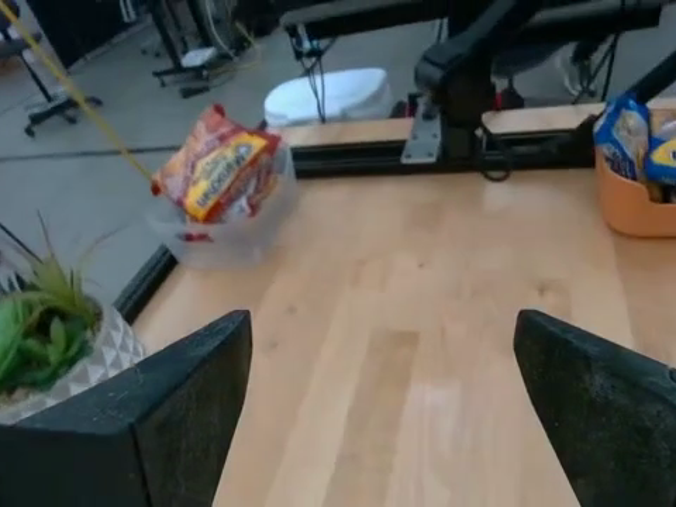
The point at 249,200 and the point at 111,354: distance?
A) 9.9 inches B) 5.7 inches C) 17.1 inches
A
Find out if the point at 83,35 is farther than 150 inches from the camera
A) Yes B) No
A
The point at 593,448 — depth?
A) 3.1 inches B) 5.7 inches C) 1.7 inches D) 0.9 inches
A
